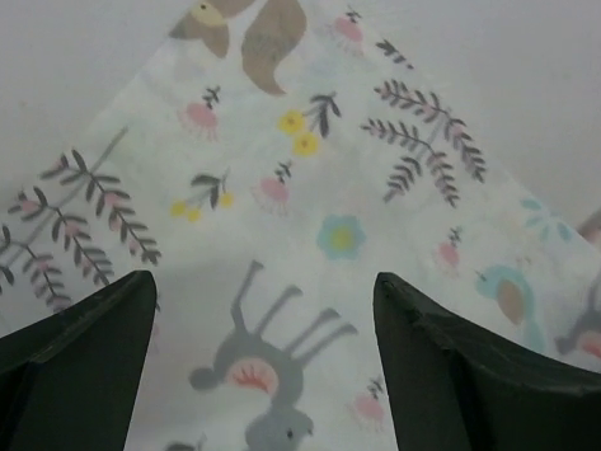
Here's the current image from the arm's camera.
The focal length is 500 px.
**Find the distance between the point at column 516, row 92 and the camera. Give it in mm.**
302 mm, roughly.

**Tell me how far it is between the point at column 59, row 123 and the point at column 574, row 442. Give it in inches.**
Around 9.8 in, point to point.

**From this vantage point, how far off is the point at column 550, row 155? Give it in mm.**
Roughly 311 mm from the viewpoint.

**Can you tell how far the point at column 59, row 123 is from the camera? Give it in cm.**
Looks like 23.8 cm.

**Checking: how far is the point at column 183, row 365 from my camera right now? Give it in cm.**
Estimated at 26.2 cm.

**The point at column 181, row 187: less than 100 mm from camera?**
Nope.

